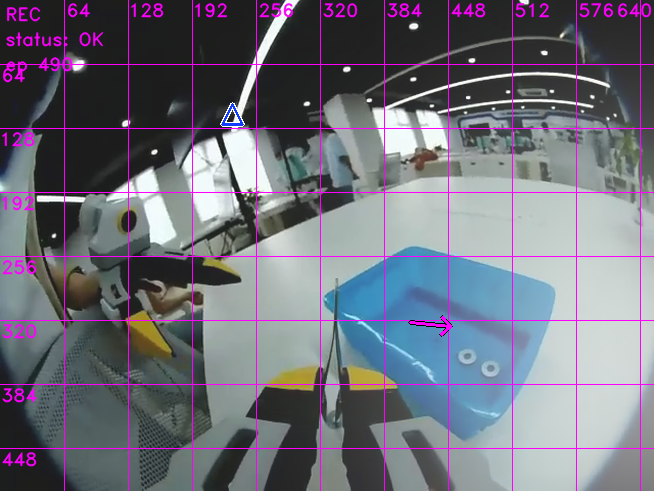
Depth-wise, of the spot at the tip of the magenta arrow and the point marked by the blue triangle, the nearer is the spot at the tip of the magenta arrow.
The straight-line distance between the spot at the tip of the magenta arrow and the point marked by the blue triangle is 4305 mm.
